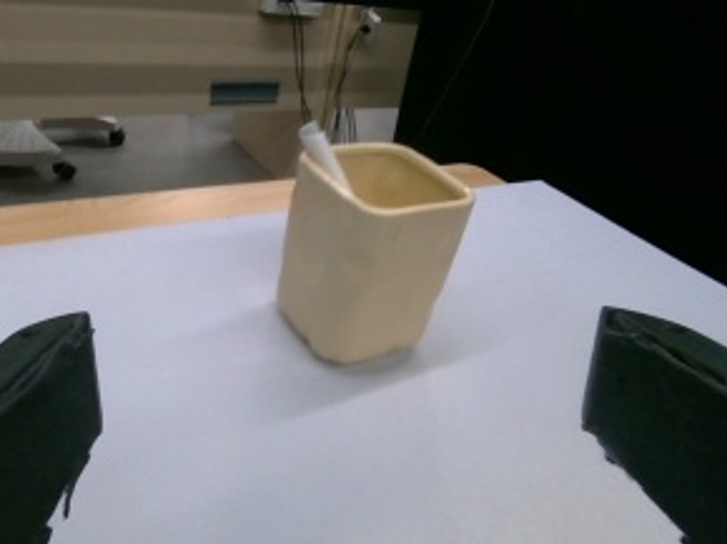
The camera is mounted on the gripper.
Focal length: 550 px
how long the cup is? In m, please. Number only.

0.137

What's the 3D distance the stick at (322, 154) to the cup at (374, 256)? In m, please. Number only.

0.069

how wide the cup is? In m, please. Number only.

0.095

